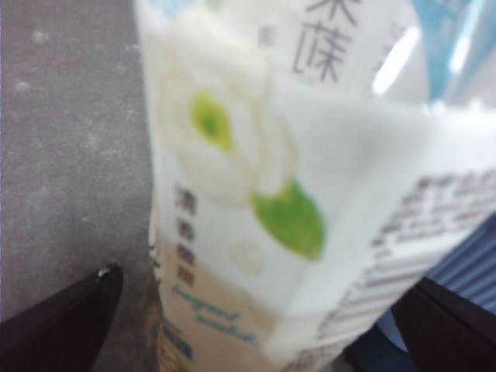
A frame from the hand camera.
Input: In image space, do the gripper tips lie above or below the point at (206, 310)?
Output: above
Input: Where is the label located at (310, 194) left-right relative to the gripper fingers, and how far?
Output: 12 mm to the right
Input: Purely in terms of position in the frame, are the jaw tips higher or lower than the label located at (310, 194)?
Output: lower
